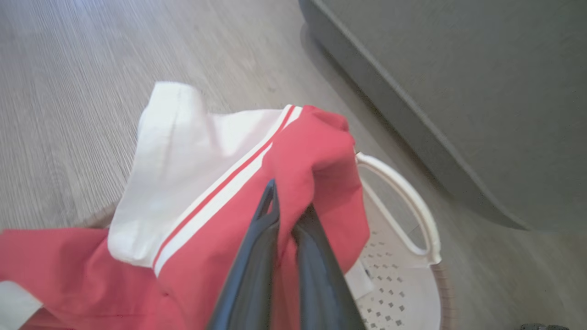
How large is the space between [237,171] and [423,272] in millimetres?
187

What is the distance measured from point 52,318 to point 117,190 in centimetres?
20.9

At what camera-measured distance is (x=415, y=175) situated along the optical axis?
1.368 feet

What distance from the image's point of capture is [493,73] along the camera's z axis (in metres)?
0.21

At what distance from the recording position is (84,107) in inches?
13.19

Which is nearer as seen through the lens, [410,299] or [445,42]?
[410,299]

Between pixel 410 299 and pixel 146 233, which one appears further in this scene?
pixel 410 299

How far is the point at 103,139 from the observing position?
32.4cm

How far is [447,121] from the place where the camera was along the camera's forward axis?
27.2 centimetres

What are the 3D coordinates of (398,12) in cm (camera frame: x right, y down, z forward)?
(12.7, -17.3, 25.8)

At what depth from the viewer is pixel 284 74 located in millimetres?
446

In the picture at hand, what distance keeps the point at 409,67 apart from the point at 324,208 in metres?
0.26

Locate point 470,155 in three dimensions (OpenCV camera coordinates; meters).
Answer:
(0.220, -0.004, 0.269)

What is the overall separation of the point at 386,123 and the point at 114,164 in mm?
470

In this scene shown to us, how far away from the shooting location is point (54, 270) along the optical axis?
0.395ft

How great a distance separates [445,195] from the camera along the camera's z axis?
0.42 m

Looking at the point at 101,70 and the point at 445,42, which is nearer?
the point at 445,42
